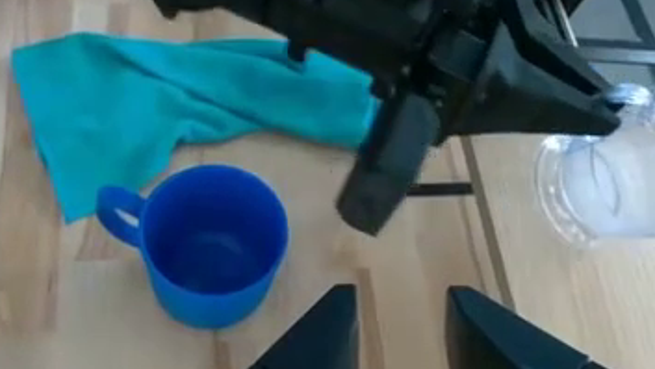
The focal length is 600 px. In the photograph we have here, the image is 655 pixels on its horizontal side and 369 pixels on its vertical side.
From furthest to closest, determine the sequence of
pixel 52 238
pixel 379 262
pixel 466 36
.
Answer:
1. pixel 379 262
2. pixel 52 238
3. pixel 466 36

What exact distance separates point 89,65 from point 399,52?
32.1cm

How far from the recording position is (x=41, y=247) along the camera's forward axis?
0.423 metres

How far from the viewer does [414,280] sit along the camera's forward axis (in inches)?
18.36

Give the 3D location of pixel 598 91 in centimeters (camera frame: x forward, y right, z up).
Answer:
(25.9, 11.8, 4.0)

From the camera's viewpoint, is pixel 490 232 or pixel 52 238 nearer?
pixel 490 232

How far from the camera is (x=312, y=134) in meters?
0.499

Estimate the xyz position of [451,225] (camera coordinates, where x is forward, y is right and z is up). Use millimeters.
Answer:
(496, 103, -34)

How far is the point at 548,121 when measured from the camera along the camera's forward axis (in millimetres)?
259

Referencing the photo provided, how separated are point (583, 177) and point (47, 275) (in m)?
0.345

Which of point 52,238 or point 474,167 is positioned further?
point 52,238

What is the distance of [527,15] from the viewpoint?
9.99 inches

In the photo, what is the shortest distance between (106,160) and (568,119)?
1.070 ft

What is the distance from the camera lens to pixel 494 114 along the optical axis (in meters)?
0.254

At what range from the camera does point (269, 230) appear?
1.290 ft

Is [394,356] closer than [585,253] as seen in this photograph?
No

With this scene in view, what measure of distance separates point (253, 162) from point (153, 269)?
0.169 metres

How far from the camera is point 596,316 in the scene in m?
0.316

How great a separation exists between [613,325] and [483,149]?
0.121m

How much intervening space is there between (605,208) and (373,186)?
0.158 metres

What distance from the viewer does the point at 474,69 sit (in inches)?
9.23

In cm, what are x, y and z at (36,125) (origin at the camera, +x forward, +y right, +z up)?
(45.1, -21.1, 4.3)

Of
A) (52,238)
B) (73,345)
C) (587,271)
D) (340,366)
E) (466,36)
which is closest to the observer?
(340,366)
